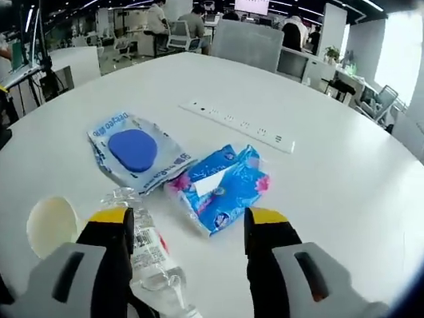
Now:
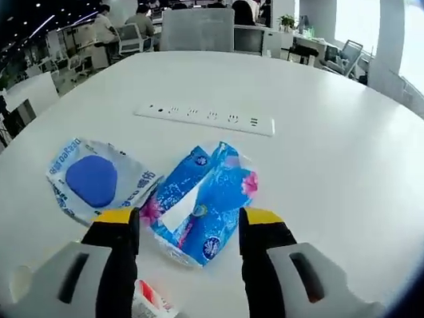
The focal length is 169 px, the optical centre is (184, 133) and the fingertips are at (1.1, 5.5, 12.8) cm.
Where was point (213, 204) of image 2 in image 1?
[231, 190]
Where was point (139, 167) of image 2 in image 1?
[178, 148]
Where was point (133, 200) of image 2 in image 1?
[170, 171]
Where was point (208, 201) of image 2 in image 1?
[228, 186]
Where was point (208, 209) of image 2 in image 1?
[226, 192]
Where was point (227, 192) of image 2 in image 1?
[244, 184]
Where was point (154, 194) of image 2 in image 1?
[187, 171]
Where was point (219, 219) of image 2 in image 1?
[232, 201]
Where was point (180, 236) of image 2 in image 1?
[200, 206]
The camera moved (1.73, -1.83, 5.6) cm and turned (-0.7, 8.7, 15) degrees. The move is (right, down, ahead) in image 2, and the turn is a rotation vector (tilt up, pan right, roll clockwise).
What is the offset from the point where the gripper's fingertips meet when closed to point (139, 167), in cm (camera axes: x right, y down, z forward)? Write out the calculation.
Same point in image 1: (178, 148)
Lens distortion: too large to triangulate
Depth by eye: about 23.4 cm
Right of the camera: about -6.5 cm
Down from the camera: about 4.8 cm
Offset = (right, down, depth) - fingertips = (-6.5, 4.8, 23.4) - (1.1, 5.5, 12.8) = (-7.6, -0.7, 10.6) cm
Between the fingers? no
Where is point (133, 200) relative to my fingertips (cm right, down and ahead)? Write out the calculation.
Same point in image 1: (170, 171)
Lens distortion: too large to triangulate
Depth by eye: about 18.6 cm
Right of the camera: about -6.1 cm
Down from the camera: about 8.0 cm
Offset = (right, down, depth) - fingertips = (-6.1, 8.0, 18.6) - (1.1, 5.5, 12.8) = (-7.2, 2.5, 5.8) cm
Between the fingers? no
